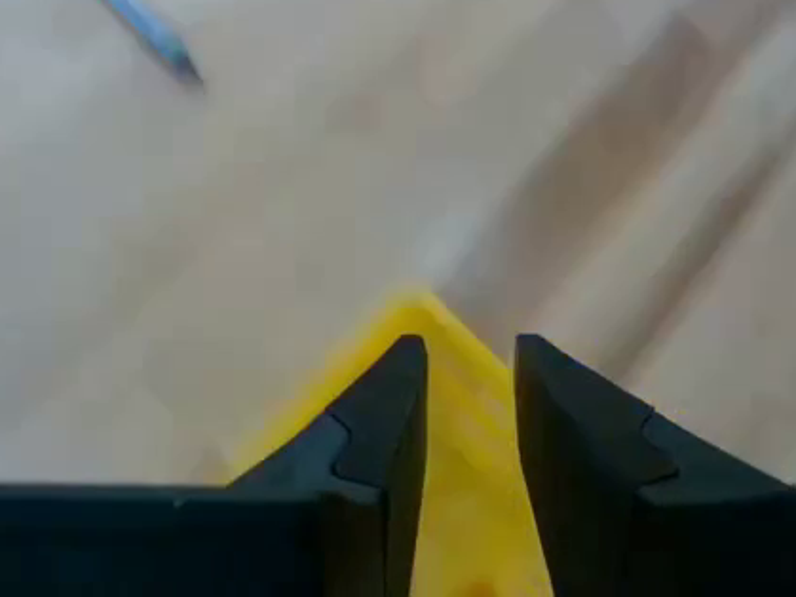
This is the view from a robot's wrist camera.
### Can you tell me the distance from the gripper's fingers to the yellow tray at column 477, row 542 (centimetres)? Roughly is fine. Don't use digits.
Thirteen centimetres

